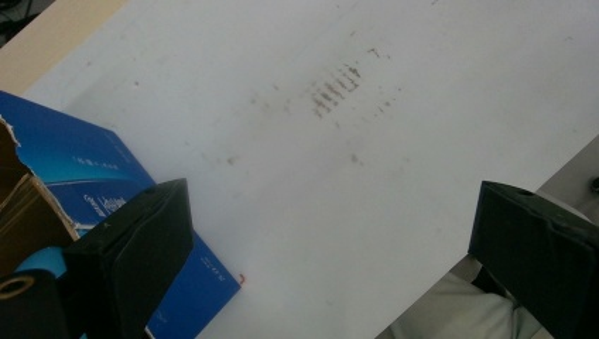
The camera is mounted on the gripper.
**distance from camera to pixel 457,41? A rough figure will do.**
About 0.36 metres.

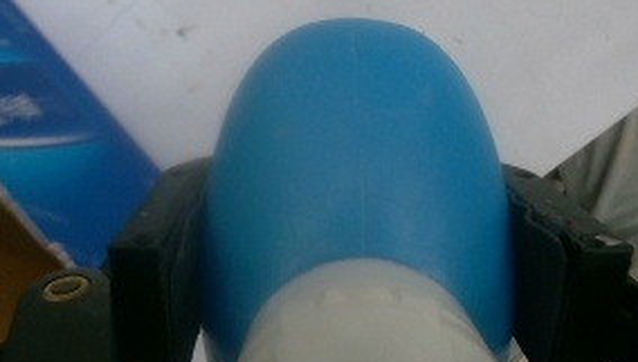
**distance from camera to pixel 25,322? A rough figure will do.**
About 0.06 metres.

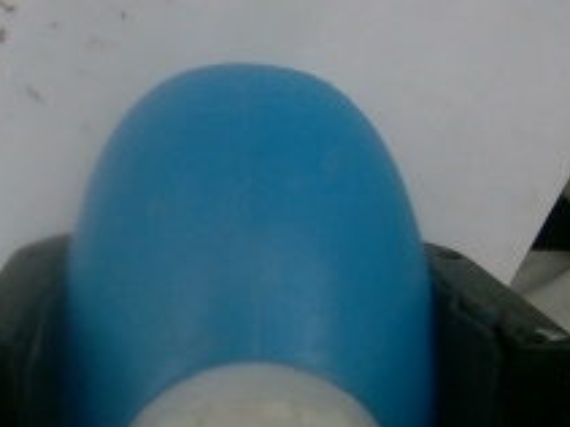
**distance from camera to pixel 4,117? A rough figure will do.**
About 0.22 metres.

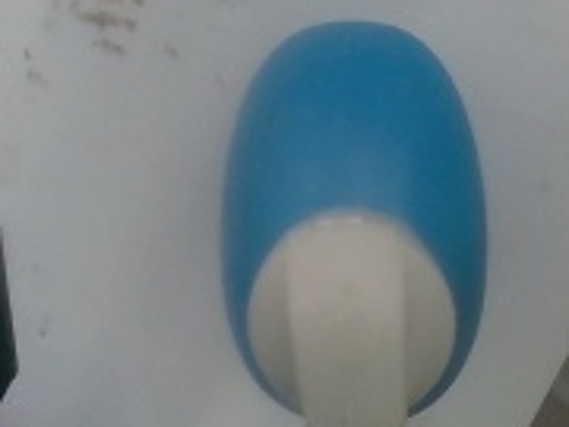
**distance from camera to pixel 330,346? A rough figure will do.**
About 0.10 metres.

